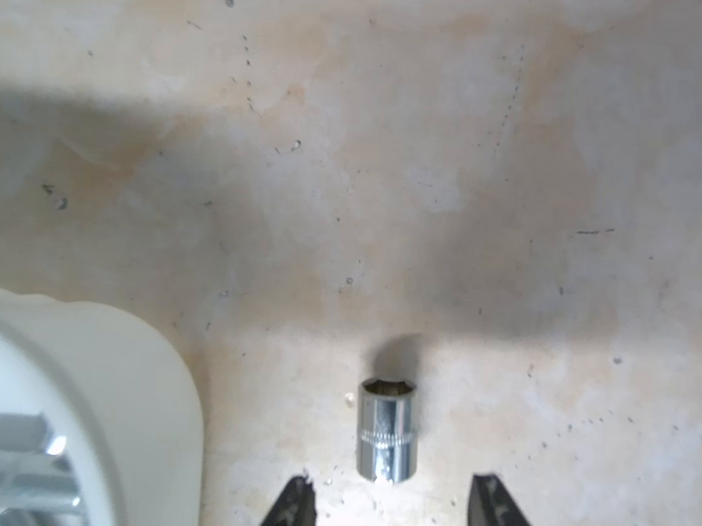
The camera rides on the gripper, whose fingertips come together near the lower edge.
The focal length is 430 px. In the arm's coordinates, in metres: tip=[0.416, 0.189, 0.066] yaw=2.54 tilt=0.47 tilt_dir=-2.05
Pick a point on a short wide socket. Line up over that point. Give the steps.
Short wide socket: pixel (384, 398)
Going straight down, the gripper lands at: (387, 436)
Error right in the image ~ -0.001 m
Error up in the image ~ 0.010 m
Image right, in the arm's axes = (cos(yaw), sin(yaw)) = (cos(2.54), sin(2.54)) = (-0.824, 0.566)
Image up, in the arm's axes = (-sin(yaw), cos(yaw)) = (-0.566, -0.824)
Move = error right * image right + error up * image up = -0.001 * (-0.824, 0.566) + 0.010 * (-0.566, -0.824) = (-0.005, -0.009) m
New position = tip + move = (0.416, 0.189) + (-0.005, -0.009) = (0.411, 0.180) m
Length of the move = sqrt((-0.005)**2 + (-0.009)**2) = 0.010 m
Lined up before moving (within 0.02 m)? 0.010 < 0.02, so yes
